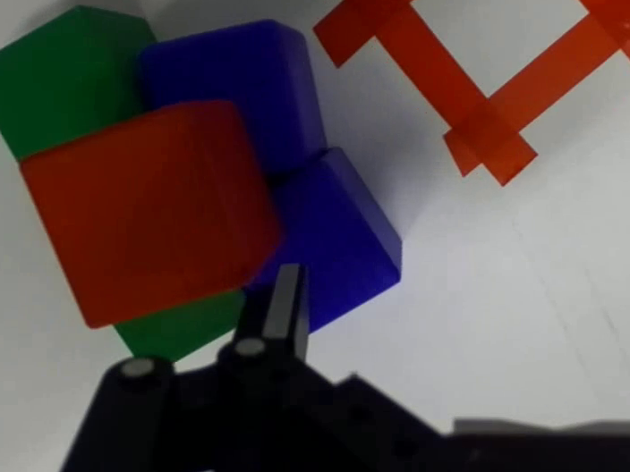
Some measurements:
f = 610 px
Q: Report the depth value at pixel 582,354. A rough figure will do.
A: about 10 in
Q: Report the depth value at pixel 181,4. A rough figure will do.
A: about 10 in
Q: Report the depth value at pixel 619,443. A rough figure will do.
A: about 3 in
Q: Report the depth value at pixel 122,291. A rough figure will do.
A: about 7 in
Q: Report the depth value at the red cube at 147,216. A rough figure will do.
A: about 6 in
